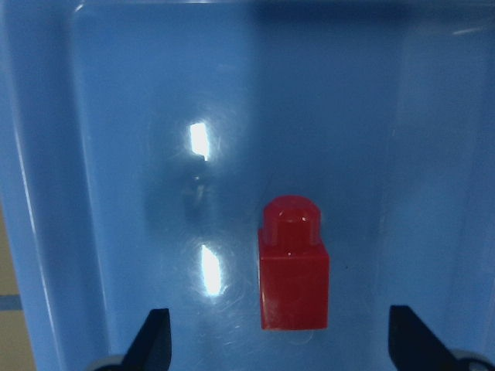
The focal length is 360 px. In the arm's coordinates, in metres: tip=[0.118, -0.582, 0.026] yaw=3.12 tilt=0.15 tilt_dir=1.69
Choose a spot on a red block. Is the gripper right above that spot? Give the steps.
Red block: pixel (295, 259)
Spot straight below the gripper: (276, 310)
Gap right in the picture ≈ 0.008 m
Gap up in the picture ≈ 0.025 m
Picture right, in the arm's axes = (cos(yaw), sin(yaw)) = (cos(3.12), sin(3.12)) = (-1.000, 0.022)
Picture up, in the arm's axes = (-sin(yaw), cos(yaw)) = (-0.022, -1.000)
Move = gap right × picture right + gap up × picture up = 0.008 × (-1.000, 0.022) + 0.025 × (-0.022, -1.000) = (-0.009, -0.025) m
Target = tip + move = (0.118, -0.582) + (-0.009, -0.025) = (0.109, -0.607) m
Distance to move = √((-0.009)² + (-0.025)²) = 0.027 m
Lined up (within 0.02 m)? 0.027 ≥ 0.02, so no
